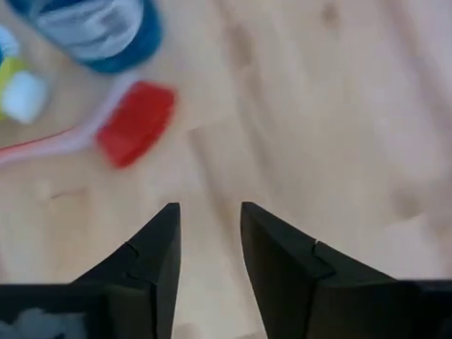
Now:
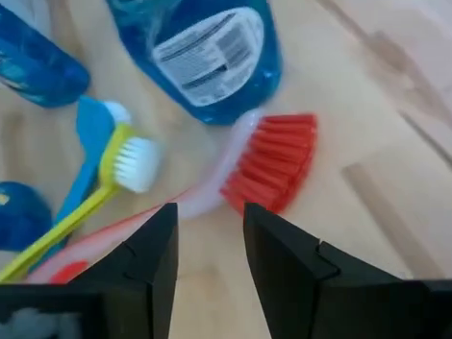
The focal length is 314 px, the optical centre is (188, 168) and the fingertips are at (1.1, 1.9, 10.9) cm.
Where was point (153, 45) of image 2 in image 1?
[38, 13]
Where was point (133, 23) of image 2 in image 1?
out of view
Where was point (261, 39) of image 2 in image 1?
[139, 19]
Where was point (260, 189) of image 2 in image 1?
[123, 140]
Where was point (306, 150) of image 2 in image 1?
[161, 116]
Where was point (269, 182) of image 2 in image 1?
[130, 136]
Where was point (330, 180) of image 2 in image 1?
[177, 138]
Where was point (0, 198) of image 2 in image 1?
out of view
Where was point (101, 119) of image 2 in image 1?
out of view
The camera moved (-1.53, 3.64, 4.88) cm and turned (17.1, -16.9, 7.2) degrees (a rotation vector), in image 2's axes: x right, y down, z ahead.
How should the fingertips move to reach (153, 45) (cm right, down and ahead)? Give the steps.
Match in image 1: (38, 13)
Lens distortion: small
Without the rotation = (38, 13) rotated by (-17.1, 16.9, -7.2) degrees = (138, 137)
Disparity in y = 137 - 45 = 92 px
Pixels from centre = 137 - 168 = -31 px
Depth = (focal length * move down - pixels from centre * move ahead) / disparity = (314 * 3.64 - (-31) * 4.88) / 92 = (1142.96 - (-151.28)) / 92 = 1294.24 / 92 = 14.1 cm
Right of the camera = (x - centre x) * depth / focal length = (153 - 188) * 14.1 / 314 = -1.6 cm
Down from the camera = (y - centre y) * depth / focal length = (45 - 168) * 14.1 / 314 = -5.5 cm
From the fingertips = (right, down, depth) - fingertips = (-1.6, -5.5, 14.1) - (1.1, 1.9, 10.9) = (-2.7, -7.4, 3.2) cm
If I closed now, would that point be between the fingertips? no
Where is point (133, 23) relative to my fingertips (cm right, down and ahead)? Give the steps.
Match in image 1: out of view, so can't triangulate
Depth by eye ≈ 13.6 cm
Right of the camera = (x - centre x) * depth / focal length = (133 - 188) * 13.6 / 314 = -2.4 cm
Down from the camera = (y - centre y) * depth / focal length = (23 - 168) * 13.6 / 314 = -6.3 cm
From the fingertips = (right, down, depth) - fingertips = (-2.4, -6.3, 13.6) - (1.1, 1.9, 10.9) = (-3.5, -8.2, 2.7) cm
If I closed now, would that point be between the fingertips? no
